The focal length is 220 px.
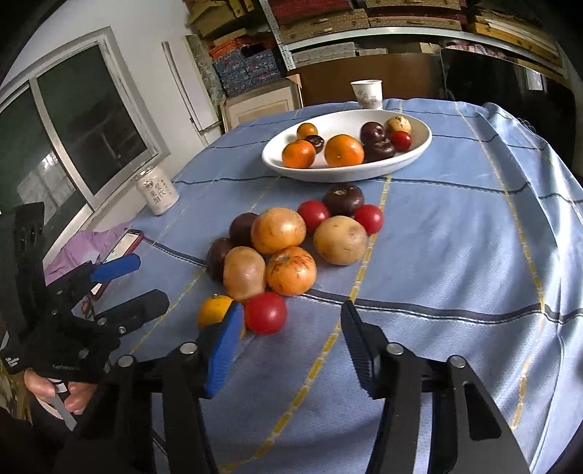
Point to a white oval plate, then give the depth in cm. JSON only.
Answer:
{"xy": [418, 153], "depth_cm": 20.9}

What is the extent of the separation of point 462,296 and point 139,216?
22.05 inches

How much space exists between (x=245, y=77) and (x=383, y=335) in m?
1.792

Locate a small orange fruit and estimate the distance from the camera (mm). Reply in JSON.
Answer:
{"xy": [213, 310], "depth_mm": 144}

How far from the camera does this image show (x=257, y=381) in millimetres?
130

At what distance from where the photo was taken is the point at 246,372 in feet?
0.448

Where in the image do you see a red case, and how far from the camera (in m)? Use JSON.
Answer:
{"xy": [121, 246], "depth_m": 0.340}

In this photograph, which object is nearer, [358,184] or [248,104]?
[358,184]

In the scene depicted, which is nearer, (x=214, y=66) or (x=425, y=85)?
(x=425, y=85)

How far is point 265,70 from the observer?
46.67 inches

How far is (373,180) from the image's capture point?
0.815 feet

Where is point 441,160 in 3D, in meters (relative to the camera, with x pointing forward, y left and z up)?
(0.241, -0.203, 0.120)

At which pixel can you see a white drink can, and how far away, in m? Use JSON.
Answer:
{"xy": [157, 191], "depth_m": 0.349}

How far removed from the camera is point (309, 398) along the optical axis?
0.114 metres

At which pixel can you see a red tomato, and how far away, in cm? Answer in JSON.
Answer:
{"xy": [264, 312], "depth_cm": 14.5}

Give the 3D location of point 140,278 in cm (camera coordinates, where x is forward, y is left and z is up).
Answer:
(26.1, 21.6, -4.2)

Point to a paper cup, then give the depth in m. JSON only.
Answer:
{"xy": [368, 94], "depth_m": 0.390}

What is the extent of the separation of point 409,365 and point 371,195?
0.202m

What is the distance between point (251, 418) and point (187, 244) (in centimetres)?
23.0

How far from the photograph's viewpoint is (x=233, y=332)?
0.323 feet

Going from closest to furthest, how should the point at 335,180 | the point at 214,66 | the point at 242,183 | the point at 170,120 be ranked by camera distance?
1. the point at 335,180
2. the point at 242,183
3. the point at 170,120
4. the point at 214,66

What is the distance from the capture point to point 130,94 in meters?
0.879

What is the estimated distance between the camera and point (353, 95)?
1053 millimetres
